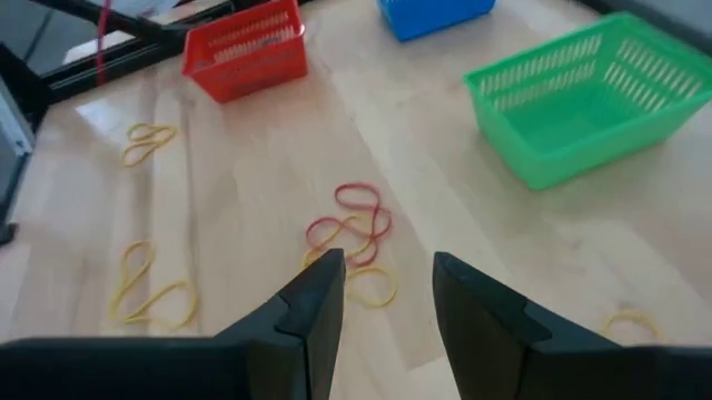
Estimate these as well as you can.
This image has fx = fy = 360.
How much should the claw move across and up or down to aim at the blue basket @ (416, 17), in mm?
Answer: 59 to the right / 112 up
How much should the claw move across and up or down to aim at the red basket @ (246, 56), in mm?
Answer: 138 to the left / 68 up
How much should the claw move across and up or down to aim at the green basket @ (584, 99), in mm?
Answer: 203 to the right / 28 up
